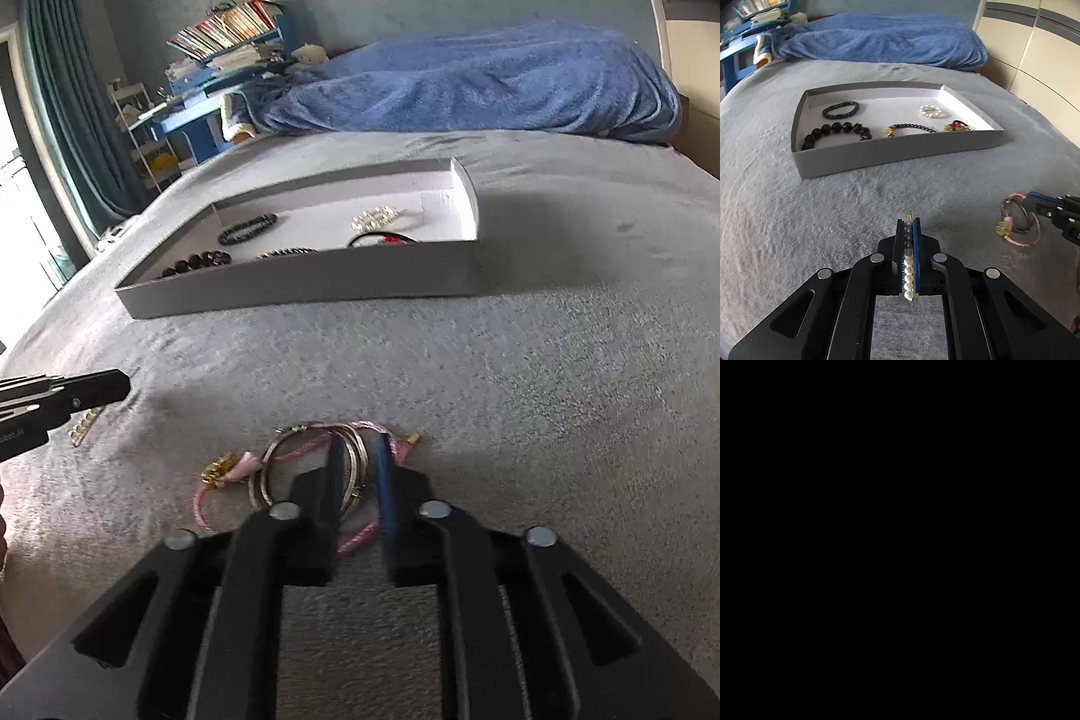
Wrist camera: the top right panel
[request] What is the range offset of the blue blanket near (882, 41) behind the point at (1007, 206)?
[reply] 0.516 meters
[request] Roughly how far is the shallow grey tray near (882, 159) from the point at (903, 97) in the actual scene?
[reply] 0.210 meters
[request] Distance between the blue blanket near (882, 41) and the grey bedspread near (771, 221) please
[reply] 0.958 meters
[request] Distance from camera: which is greater, the shallow grey tray near (882, 159) or the grey bedspread near (771, 221)?
[reply] the shallow grey tray
[request] Along the viewing direction, how far away is the point at (822, 186)?
[reply] 0.156 meters
[request] What depth does the camera see the point at (887, 185) at?
[reply] 0.170 meters
[request] When you look at this picture and think about how far things are from the camera, which would you say is nearer, the point at (872, 187) or the point at (903, 97)?
[reply] the point at (872, 187)
